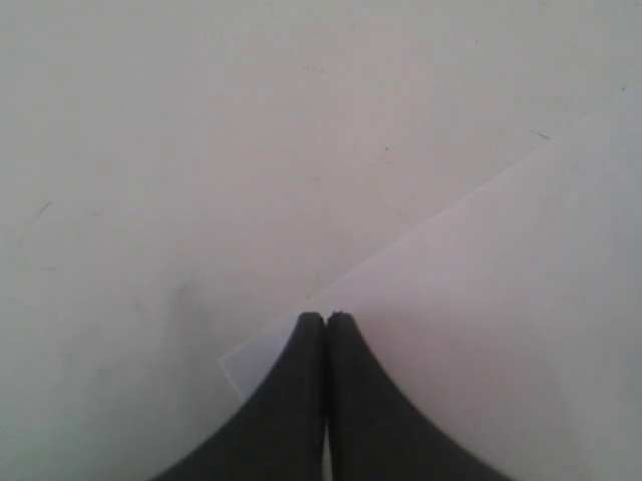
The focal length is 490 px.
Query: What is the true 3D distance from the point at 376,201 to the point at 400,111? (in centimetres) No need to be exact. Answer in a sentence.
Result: The Euclidean distance from the point at 376,201 to the point at 400,111 measures 4 centimeters.
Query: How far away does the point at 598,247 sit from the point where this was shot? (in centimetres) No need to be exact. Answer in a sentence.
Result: Looking through the camera, the point at 598,247 is about 20 centimeters away.
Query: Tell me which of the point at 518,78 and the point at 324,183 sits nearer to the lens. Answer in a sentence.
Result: Comparing the point at 518,78 with the point at 324,183, the nearer to the camera is the point at 324,183.
